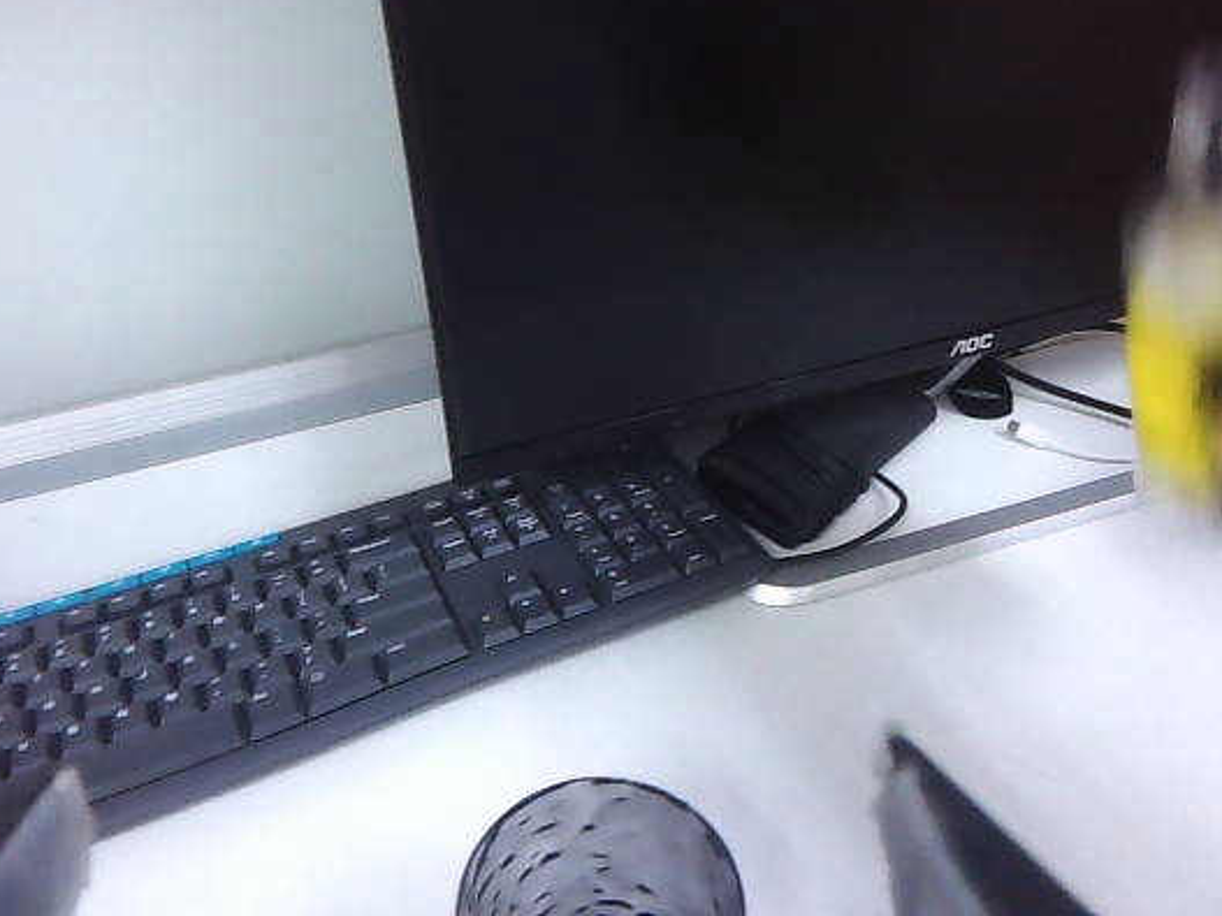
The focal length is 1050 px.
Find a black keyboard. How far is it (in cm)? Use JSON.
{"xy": [182, 678], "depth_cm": 45.9}
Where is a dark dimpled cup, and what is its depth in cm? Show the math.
Pixel: (594, 845)
Edges: (476, 847), (724, 847)
Span in the image = 724 - 476 = 248 px
True span ≈ 7.0 cm
Depth = focal length × true span / span in the image = 1050 × 7.0 / 248 = 29.6 cm
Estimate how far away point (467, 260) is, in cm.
42.1
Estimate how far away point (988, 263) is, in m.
0.514
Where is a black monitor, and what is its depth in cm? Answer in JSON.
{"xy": [784, 93], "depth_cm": 43.2}
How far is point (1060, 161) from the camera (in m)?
0.499
